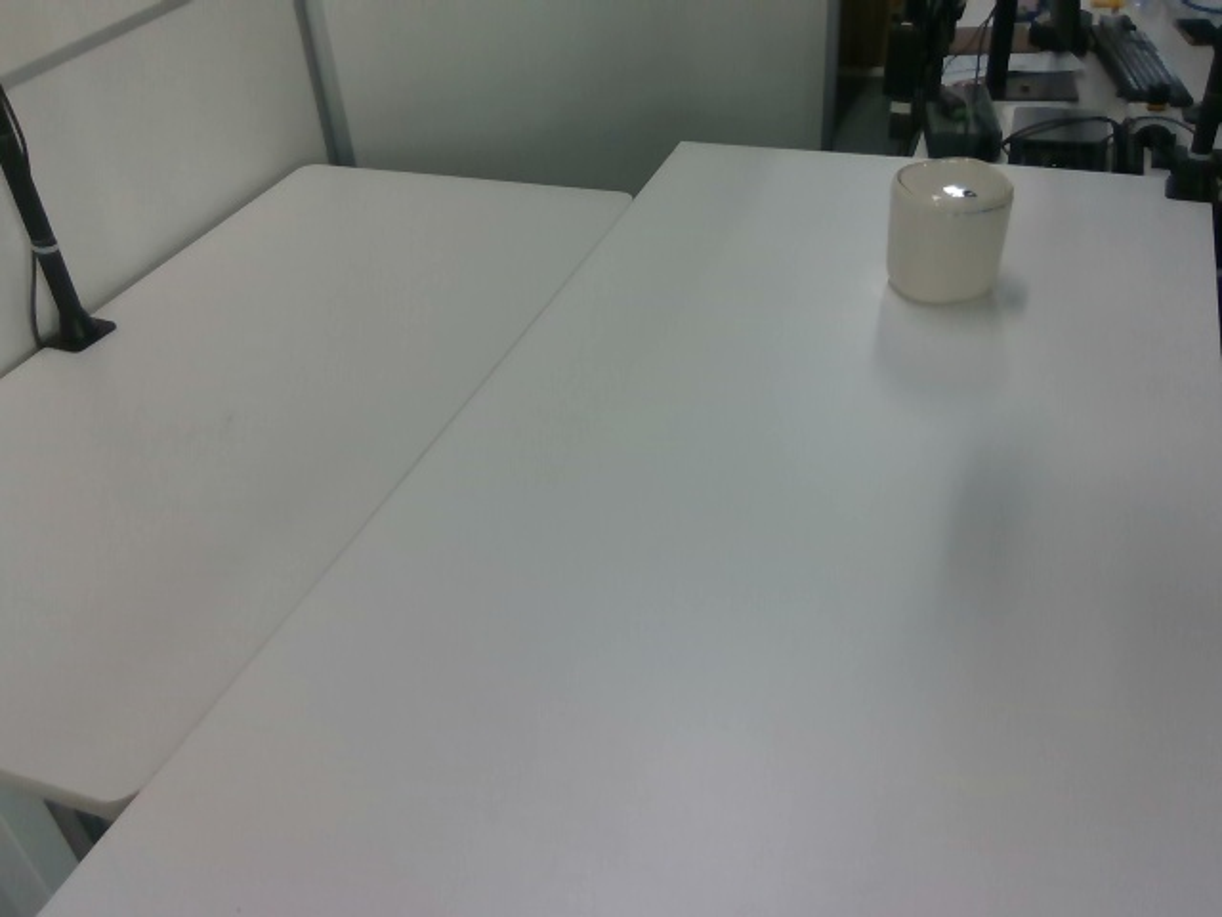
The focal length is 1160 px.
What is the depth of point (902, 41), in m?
0.935
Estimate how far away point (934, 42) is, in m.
0.964
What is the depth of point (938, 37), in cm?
96.5
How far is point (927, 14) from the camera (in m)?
0.946
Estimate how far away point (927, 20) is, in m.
0.947
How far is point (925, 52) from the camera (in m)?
0.975
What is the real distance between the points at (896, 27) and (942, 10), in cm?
7.8
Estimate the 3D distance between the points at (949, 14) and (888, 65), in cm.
8.6
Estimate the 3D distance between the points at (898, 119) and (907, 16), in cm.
8.2
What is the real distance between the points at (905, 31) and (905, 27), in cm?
0.3
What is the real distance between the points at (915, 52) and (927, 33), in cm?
3.4
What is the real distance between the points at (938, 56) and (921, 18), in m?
0.099
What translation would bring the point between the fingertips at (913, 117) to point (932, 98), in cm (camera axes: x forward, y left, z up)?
2.6, -2.4, 2.5
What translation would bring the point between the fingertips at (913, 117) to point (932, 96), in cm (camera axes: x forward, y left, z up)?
2.5, -2.4, 2.7
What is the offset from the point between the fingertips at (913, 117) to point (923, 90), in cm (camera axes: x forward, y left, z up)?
2.6, -1.5, 3.2
